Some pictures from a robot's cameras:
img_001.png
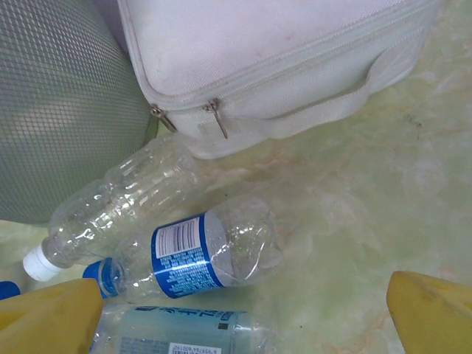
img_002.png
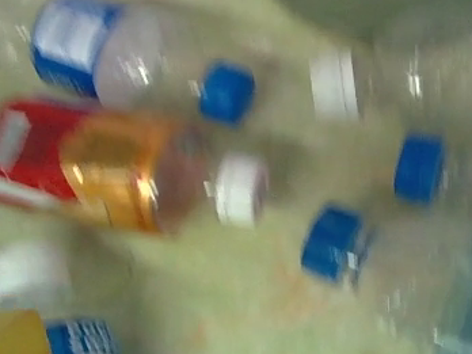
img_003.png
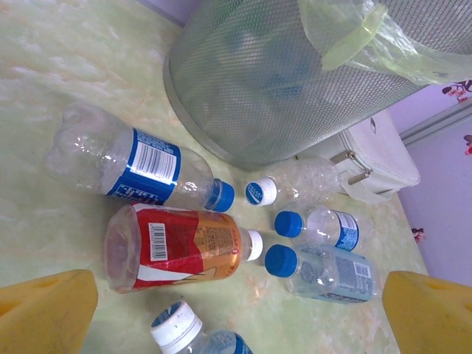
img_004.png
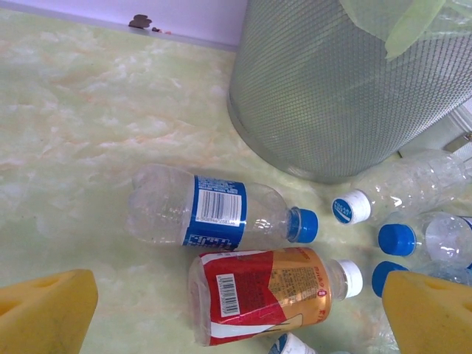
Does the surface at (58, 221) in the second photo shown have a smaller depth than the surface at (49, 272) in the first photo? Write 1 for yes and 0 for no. 0
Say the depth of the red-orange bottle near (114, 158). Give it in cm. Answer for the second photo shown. 24.0 cm
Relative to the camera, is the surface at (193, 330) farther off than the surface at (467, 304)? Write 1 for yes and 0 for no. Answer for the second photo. 1
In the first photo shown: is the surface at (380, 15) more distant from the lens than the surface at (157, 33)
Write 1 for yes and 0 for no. 0
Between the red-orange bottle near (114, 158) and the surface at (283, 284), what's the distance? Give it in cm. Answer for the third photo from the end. 9.9 cm
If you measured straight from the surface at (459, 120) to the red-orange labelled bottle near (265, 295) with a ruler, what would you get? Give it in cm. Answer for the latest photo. 29.3 cm
